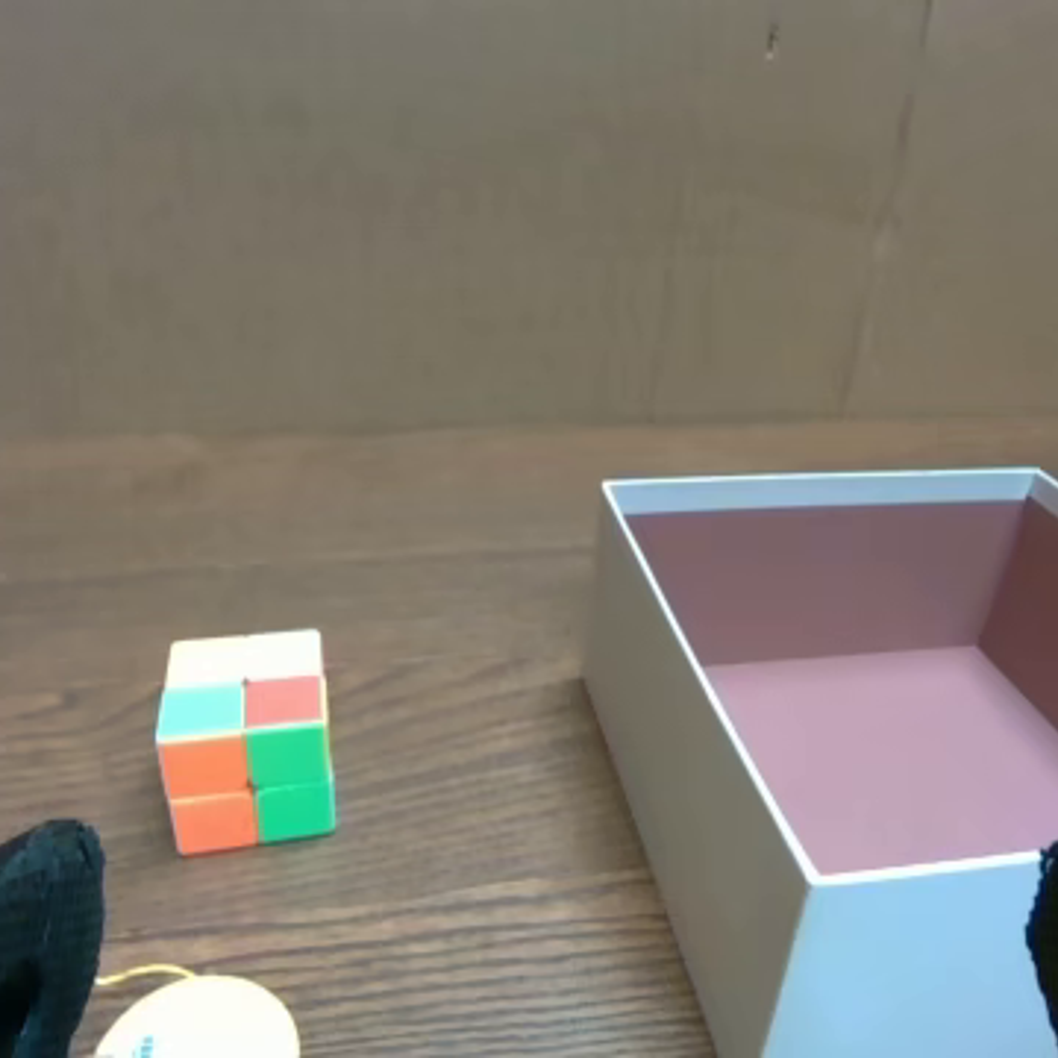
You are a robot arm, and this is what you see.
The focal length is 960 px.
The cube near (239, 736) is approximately 49mm in width.
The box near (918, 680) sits 415mm from the camera.
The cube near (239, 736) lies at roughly 284mm from the camera.
